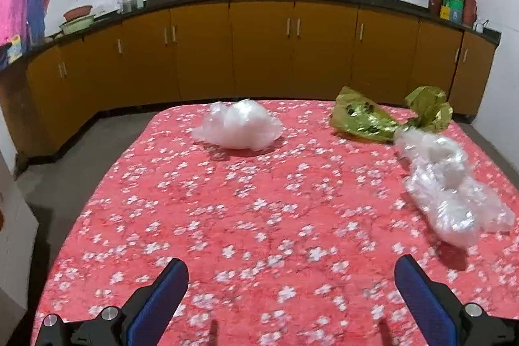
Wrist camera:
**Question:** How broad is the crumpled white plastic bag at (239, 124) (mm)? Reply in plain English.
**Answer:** Just about 53 millimeters.

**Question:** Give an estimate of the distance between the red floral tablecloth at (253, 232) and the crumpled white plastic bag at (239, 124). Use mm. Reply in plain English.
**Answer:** ~119 millimeters

